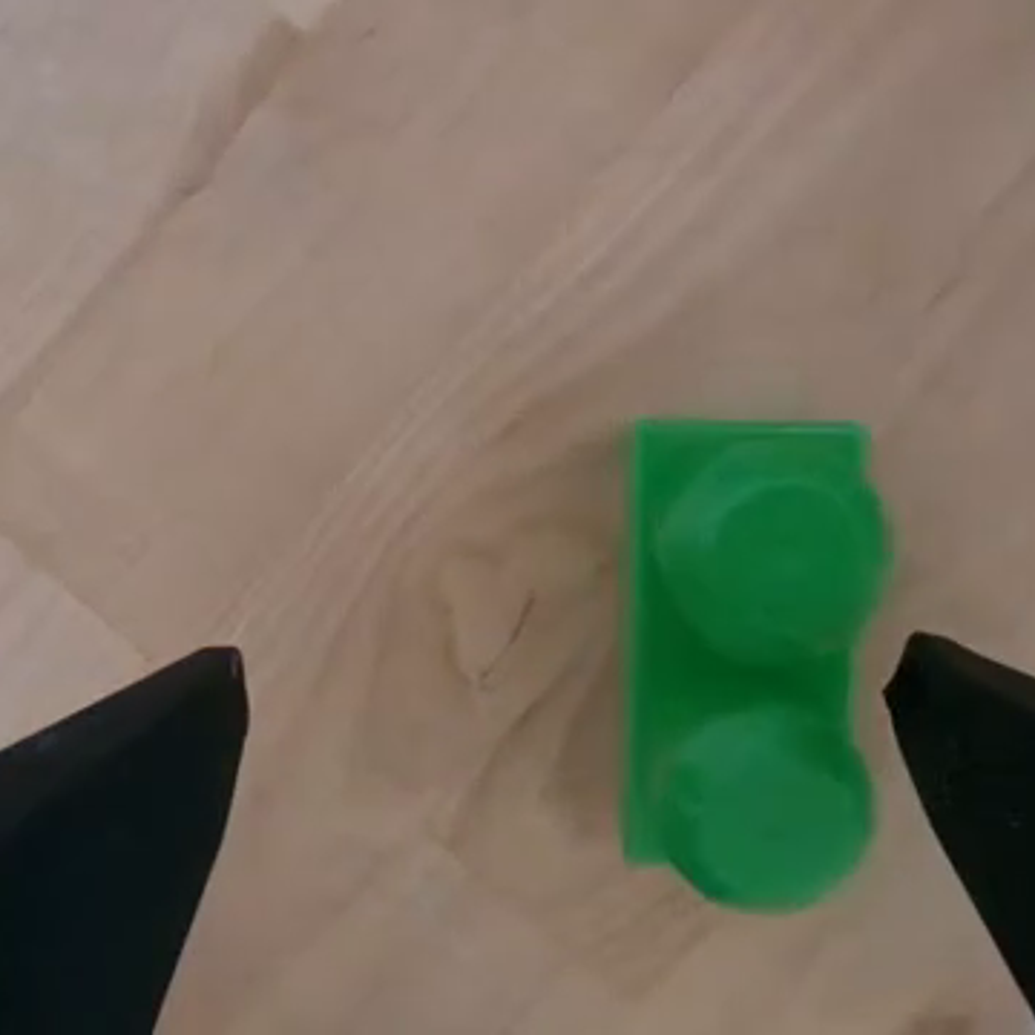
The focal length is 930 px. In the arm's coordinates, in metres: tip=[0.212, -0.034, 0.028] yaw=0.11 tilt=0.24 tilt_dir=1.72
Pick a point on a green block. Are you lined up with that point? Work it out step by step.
Green block: pixel (757, 533)
Going straight down, the gripper lands at: (548, 618)
Gap right in the image ≈ 0.023 m
Gap up in the image ≈ 0.018 m
Image right, in the arm's axes = (cos(yaw), sin(yaw)) = (cos(0.11), sin(0.11)) = (0.994, 0.110)
Image up, in the arm's axes = (-sin(yaw), cos(yaw)) = (-0.110, 0.994)
Move = gap right × image right + gap up × image up = 0.023 × (0.994, 0.110) + 0.018 × (-0.110, 0.994) = (0.021, 0.020) m
Goal = tip + move = (0.212, -0.034) + (0.021, 0.020) = (0.233, -0.014) m
Length of the move = √(0.021² + 0.020²) = 0.029 m
Lined up (within 0.02 m)? 0.029 ≥ 0.02, so no
